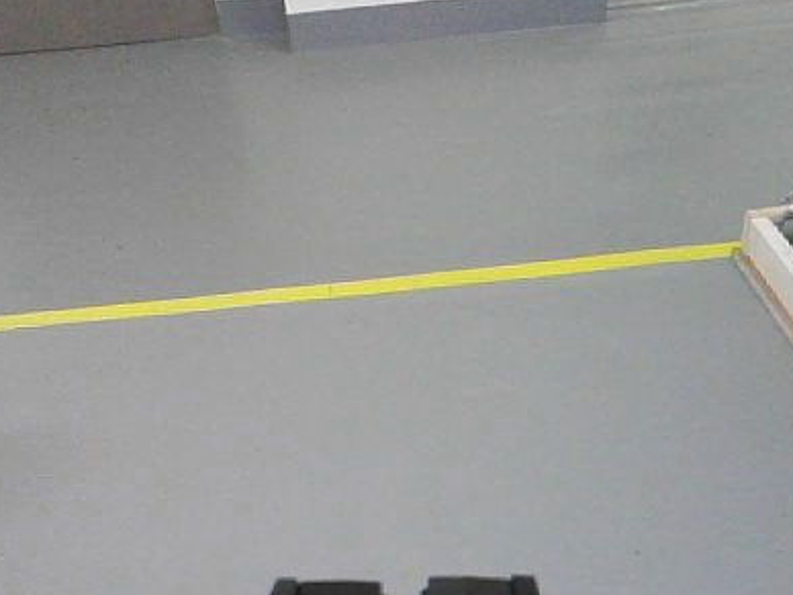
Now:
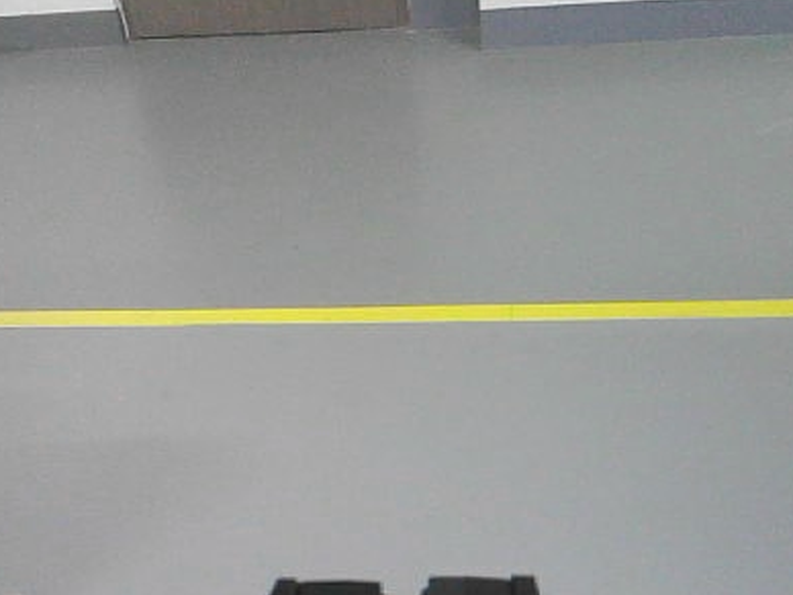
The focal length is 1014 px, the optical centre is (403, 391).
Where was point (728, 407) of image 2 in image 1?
[528, 355]
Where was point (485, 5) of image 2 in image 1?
[291, 9]
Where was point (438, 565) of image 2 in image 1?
[271, 518]
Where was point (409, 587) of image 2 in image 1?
[246, 541]
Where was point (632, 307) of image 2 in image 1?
[441, 277]
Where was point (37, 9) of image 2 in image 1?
out of view
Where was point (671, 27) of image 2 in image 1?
[466, 23]
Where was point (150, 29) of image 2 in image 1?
out of view
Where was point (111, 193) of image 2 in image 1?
out of view
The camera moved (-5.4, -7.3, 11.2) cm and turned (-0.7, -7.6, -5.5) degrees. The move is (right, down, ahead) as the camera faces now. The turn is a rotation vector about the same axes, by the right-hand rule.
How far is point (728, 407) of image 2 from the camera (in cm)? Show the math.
Match in image 1: (528, 355)
Lens distortion: small
Corrected for the turn = (528, 355) rotated by (0.7, 7.6, 5.5) degrees = (671, 361)
Shift in x = 671 - 728 = -57 px
Pixels from centre = 671 - 403 = 268 px
Depth = (focal length × move right - pixels from centre × move ahead) / shift = (1014 × (-5.4) - 268 × 11.2) / (-57) = (-5475.6 - 3001.6) / (-57) = -8477.2 / (-57) = 148.7 cm
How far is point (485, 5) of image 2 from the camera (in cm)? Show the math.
Match in image 1: (291, 9)
Lens distortion: small
Corrected for the turn = (291, 9) rotated by (0.7, 7.6, 5.5) degrees = (463, -6)
Shift in x = 463 - 485 = -22 px
Pixels from centre = 463 - 403 = 60 px
Depth = (focal length × move right - pixels from centre × move ahead) / shift = (1014 × (-5.4) - 60 × 11.2) / (-22) = (-5475.6 - 672) / (-22) = -6147.6 / (-22) = 279.4 cm
